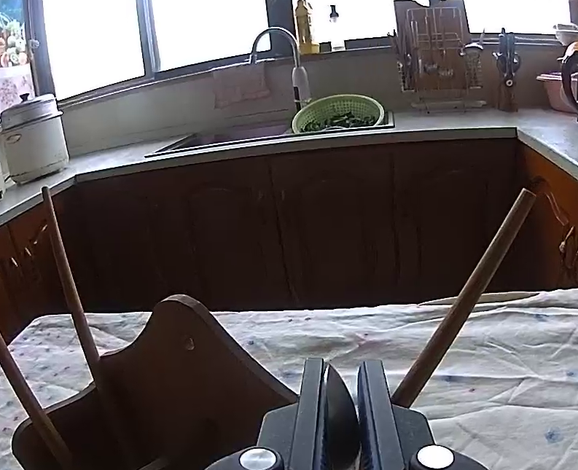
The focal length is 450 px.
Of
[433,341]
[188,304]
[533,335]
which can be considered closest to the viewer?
[433,341]

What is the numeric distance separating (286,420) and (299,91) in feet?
5.254

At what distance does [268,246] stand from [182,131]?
0.804 meters

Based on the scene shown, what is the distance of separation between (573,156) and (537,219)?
0.866ft

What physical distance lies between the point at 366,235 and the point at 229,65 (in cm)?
94.6

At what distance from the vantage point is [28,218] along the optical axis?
3.992ft

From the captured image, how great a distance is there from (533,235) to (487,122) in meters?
0.378

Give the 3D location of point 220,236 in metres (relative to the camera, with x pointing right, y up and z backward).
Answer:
(-0.216, -0.004, -1.406)

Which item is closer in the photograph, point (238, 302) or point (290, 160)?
point (290, 160)

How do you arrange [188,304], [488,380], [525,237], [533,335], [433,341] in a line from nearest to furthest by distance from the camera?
[433,341], [188,304], [488,380], [533,335], [525,237]

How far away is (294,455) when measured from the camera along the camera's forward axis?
0.078 metres

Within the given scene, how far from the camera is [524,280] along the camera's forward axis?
1070 millimetres

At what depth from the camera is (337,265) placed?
1.365 metres

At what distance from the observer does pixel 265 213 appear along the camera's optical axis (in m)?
1.345

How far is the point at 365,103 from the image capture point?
1.490 meters

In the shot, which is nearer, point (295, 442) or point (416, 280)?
point (295, 442)

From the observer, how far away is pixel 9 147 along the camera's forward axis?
1449 millimetres

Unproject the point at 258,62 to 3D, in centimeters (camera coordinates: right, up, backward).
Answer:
(-13.4, 69.7, -172.3)

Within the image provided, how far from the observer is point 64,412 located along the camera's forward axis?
177mm

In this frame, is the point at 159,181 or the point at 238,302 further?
the point at 238,302

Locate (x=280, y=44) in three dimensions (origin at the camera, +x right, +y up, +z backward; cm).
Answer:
(-4.5, 76.7, -169.5)

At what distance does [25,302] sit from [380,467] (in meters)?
1.379

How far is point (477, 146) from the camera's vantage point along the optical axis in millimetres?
1129
